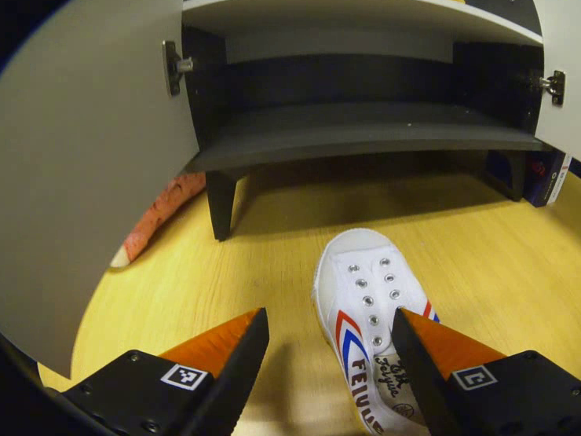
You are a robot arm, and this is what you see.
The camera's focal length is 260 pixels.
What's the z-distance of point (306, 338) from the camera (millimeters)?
Point (306, 338) sits about 193 mm away.
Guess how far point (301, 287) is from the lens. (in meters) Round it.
It's about 0.24 m away.
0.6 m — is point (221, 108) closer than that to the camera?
yes
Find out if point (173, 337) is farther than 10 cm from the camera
yes
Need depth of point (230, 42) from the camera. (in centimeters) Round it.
Approximately 33 cm.
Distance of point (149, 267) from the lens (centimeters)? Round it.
It's roughly 29 cm from the lens.
